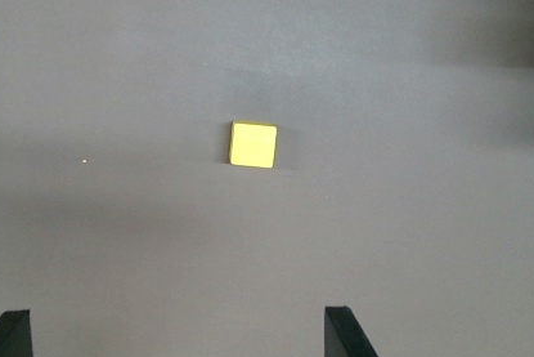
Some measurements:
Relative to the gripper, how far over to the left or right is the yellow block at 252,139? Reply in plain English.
Something like 2.5 in right.
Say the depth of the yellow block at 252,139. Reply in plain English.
Roughly 23.0 in.
